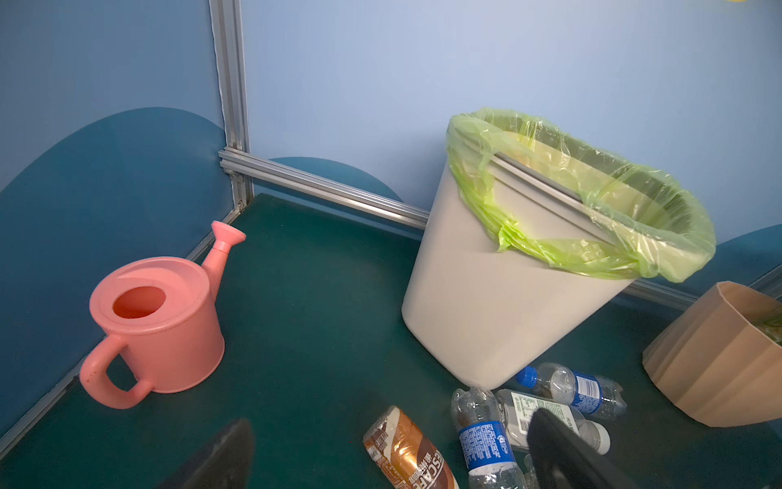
fingertip offset to the brown-labelled bottle at (406, 453) (m; use signs: + is right and up and forward): (0.024, -0.198, 0.114)
